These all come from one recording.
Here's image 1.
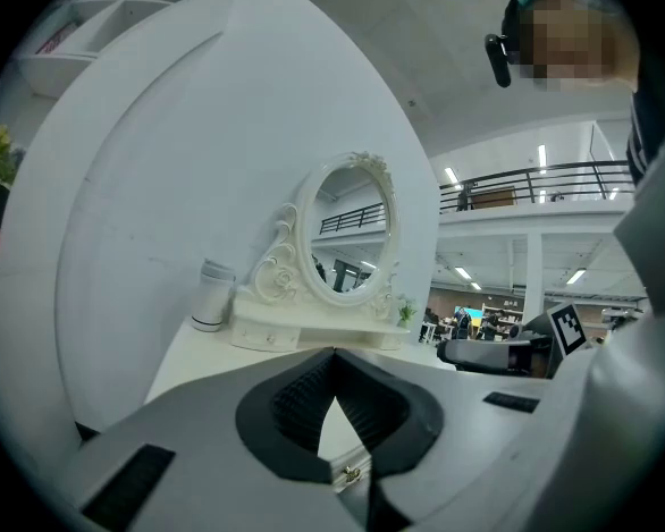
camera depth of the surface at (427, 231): 1.160 metres.
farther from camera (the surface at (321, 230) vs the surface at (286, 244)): The surface at (321, 230).
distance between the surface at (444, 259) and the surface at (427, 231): 4.304 metres.
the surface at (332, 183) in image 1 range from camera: 0.667 metres.
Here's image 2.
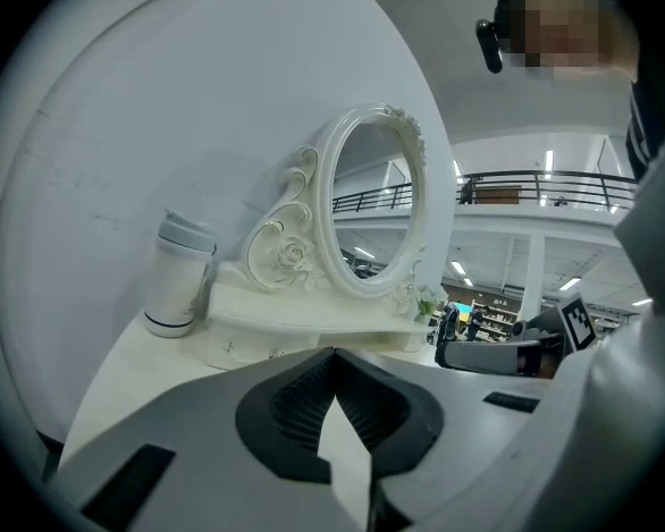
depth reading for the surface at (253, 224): 0.344 metres.
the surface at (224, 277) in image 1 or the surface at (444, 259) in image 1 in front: The surface at (224, 277) in image 1.
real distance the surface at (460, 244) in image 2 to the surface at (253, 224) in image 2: 4.531 metres.
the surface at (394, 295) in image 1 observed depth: 0.852 metres.
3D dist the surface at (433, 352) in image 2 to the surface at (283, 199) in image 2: 0.740 metres.
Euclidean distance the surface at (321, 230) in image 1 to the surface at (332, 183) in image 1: 0.214 metres.
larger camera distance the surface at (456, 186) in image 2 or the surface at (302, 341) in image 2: The surface at (456, 186) in image 2.
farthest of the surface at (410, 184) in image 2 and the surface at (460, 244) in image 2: The surface at (460, 244) in image 2.
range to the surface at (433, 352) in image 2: 0.585 metres.
